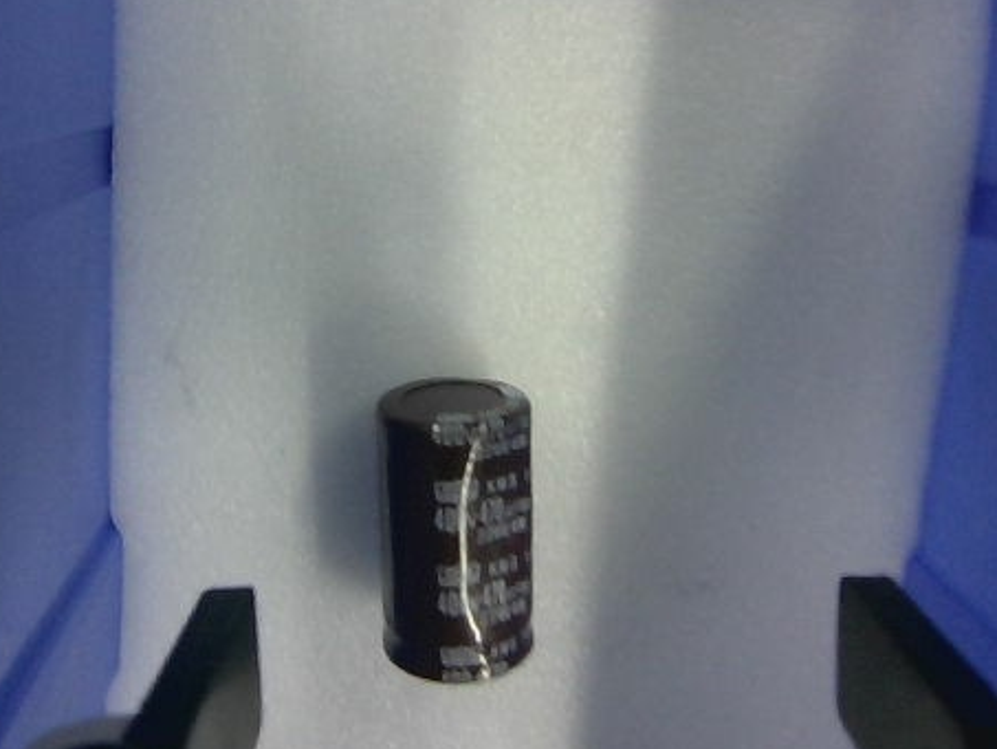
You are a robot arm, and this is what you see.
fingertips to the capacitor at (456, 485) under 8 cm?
Yes
